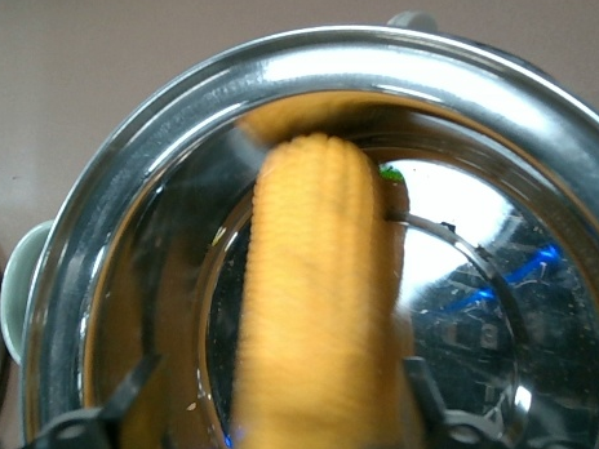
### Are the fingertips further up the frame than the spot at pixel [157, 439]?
yes

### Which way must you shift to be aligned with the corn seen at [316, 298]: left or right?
right

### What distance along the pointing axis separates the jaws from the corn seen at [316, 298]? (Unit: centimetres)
2.0

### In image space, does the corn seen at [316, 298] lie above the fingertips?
yes

